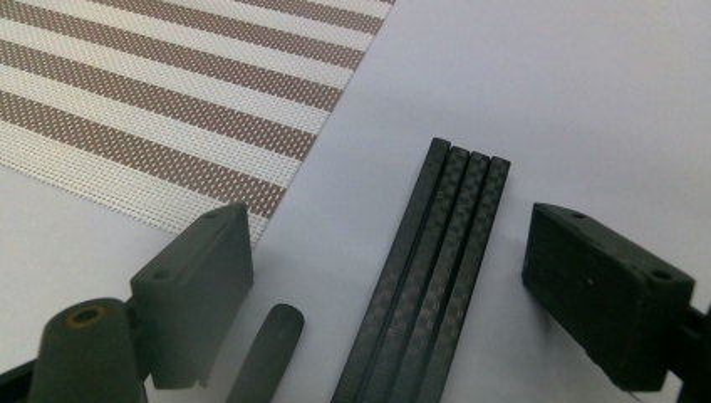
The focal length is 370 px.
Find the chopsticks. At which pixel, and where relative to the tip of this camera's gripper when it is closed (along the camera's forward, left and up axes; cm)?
(436, 269), offset (-1.5, -1.3, -1.2)

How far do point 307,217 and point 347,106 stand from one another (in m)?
0.05

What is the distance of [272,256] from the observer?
0.10 m

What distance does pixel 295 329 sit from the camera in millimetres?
92

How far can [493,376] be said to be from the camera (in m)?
0.09

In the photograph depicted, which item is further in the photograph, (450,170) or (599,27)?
(599,27)

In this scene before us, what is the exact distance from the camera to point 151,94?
0.446 feet

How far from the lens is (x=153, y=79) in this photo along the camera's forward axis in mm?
140

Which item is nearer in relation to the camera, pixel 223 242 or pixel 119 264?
pixel 223 242

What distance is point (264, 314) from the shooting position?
0.10m

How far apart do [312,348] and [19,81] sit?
15.3cm

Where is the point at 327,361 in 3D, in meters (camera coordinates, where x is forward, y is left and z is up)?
(0.091, 0.007, -0.040)

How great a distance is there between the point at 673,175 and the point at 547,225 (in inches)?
2.88

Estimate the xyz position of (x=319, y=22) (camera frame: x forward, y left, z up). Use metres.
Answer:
(0.155, 0.015, 0.076)

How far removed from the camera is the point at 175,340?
5.9 centimetres

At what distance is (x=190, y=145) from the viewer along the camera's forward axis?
12.4cm

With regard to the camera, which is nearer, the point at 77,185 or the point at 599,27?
the point at 77,185

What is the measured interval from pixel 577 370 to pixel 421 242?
0.161ft
